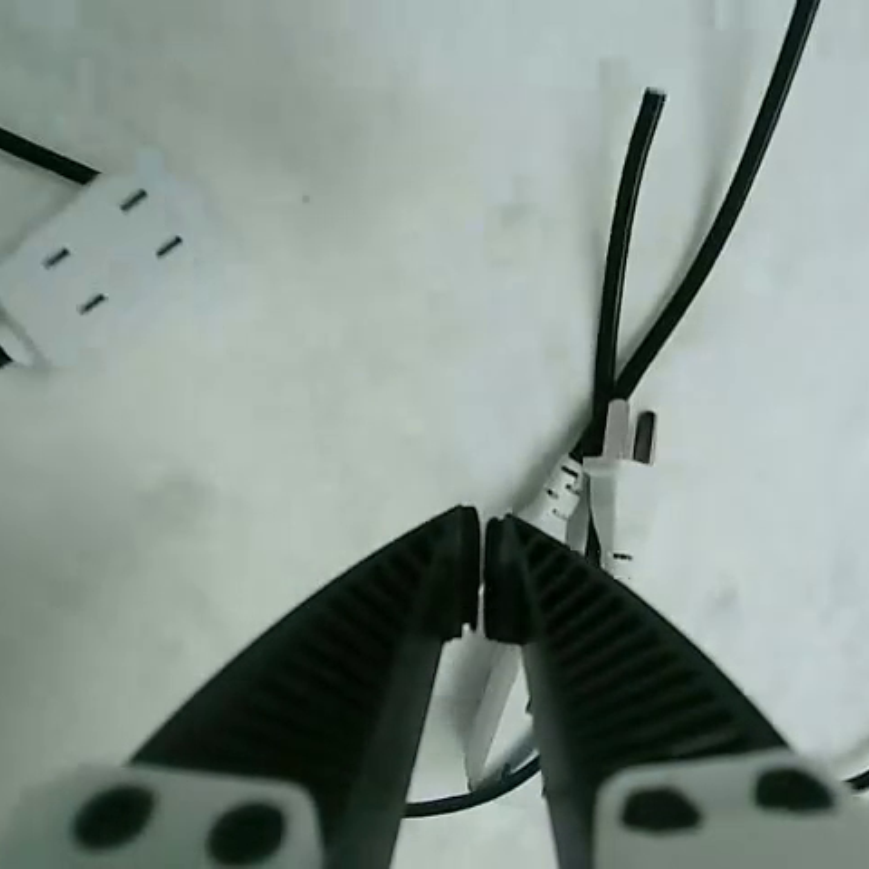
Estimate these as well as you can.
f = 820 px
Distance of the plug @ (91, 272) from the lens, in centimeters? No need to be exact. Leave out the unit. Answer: 21
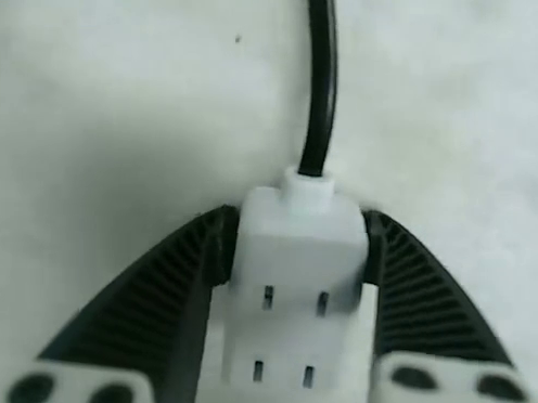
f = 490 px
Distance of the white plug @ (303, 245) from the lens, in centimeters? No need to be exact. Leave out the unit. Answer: 12
